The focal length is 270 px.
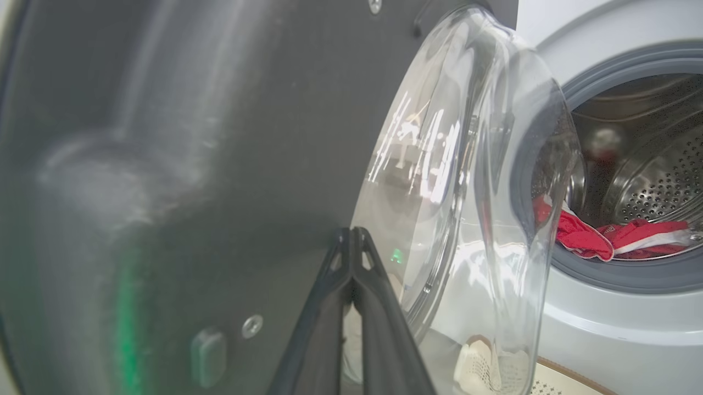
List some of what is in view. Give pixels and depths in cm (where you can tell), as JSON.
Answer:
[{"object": "washing machine door", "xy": [193, 164]}, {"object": "basket", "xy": [559, 379], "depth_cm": 45.0}]

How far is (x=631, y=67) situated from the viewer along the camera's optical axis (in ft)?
0.98

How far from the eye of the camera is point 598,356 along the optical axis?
1.389ft

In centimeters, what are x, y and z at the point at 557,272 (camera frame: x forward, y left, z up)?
(43.7, -35.0, -13.1)

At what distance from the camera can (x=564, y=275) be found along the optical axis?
0.43 metres

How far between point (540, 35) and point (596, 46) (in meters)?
0.07

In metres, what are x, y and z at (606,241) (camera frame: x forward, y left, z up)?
(0.428, -0.429, -0.077)

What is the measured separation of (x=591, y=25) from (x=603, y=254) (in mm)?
349

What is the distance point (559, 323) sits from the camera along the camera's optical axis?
0.44 metres

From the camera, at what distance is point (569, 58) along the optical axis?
330mm

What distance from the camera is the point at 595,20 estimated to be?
291mm

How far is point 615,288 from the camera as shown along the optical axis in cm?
39.4

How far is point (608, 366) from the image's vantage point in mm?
418
